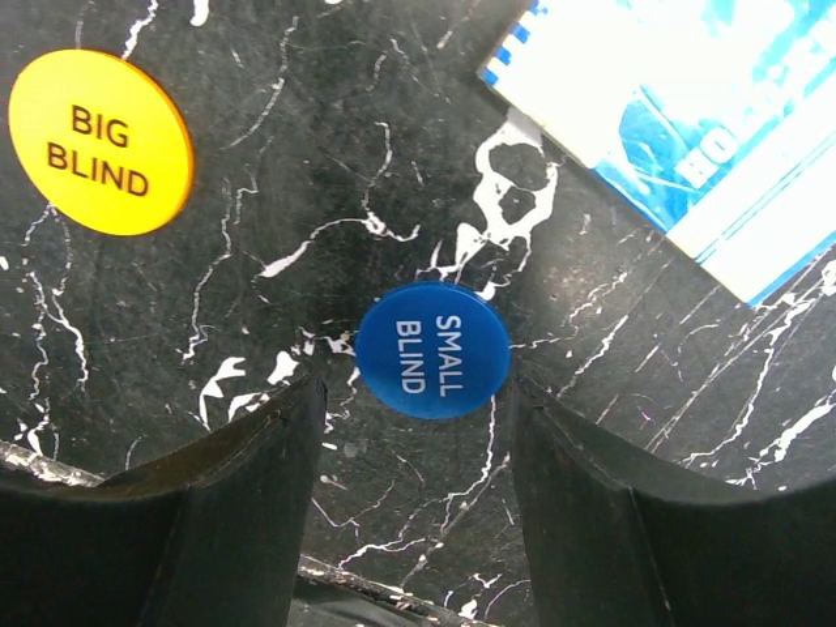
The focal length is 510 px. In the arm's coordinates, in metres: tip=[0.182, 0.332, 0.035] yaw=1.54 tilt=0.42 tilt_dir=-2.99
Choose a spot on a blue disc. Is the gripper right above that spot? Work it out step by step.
Blue disc: pixel (434, 345)
Going straight down, the gripper lands at: (417, 360)
Error right in the image ≈ 0.005 m
Error up in the image ≈ 0.005 m
Image right, in the arm's axes = (cos(yaw), sin(yaw)) = (cos(1.54), sin(1.54)) = (0.031, 1.000)
Image up, in the arm's axes = (-sin(yaw), cos(yaw)) = (-1.000, 0.031)
Move = error right * image right + error up * image up = 0.005 * (0.031, 1.000) + 0.005 * (-1.000, 0.031) = (-0.005, 0.005) m
Target = tip + move = (0.182, 0.332) + (-0.005, 0.005) = (0.177, 0.337) m
Length of the move = sqrt((-0.005)^2 + 0.005^2) = 0.007 m
Lined up (within 0.02 m)? 0.007 < 0.02, so yes
